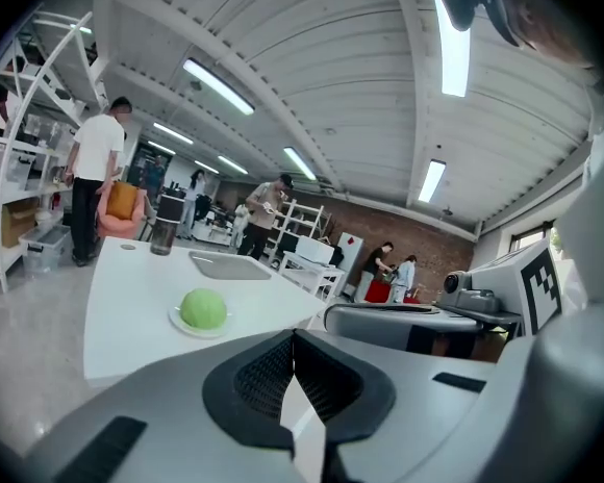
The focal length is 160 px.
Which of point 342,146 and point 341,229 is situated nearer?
point 342,146

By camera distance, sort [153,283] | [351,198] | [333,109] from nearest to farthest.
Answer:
[153,283]
[333,109]
[351,198]

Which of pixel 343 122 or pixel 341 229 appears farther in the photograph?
pixel 341 229

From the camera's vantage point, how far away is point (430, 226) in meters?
3.29

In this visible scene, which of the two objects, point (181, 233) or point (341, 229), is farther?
point (341, 229)

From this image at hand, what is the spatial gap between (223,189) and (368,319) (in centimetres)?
722.7

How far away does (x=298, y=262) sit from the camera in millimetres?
1765

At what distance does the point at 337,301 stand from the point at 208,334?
337.6 centimetres

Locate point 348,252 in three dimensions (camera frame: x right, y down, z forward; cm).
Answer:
(106.6, 24.7, 356.1)

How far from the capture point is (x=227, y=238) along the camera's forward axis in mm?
3966

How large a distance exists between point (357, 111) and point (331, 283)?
2441 mm

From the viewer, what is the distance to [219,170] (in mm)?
5378

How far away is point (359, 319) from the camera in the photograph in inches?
3.90

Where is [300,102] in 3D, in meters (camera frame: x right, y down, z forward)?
(0.002, -2.096, 1.954)

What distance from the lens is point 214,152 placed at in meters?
4.55

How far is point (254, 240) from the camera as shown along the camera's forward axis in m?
2.28

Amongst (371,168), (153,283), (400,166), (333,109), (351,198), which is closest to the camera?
(153,283)

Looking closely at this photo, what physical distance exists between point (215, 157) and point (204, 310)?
6339 mm

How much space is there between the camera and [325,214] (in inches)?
171.48

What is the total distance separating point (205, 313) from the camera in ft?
0.86

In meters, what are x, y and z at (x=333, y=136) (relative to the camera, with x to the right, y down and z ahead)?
(0.580, -1.875, 2.538)

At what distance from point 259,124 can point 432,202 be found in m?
4.07

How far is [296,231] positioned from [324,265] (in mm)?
3079
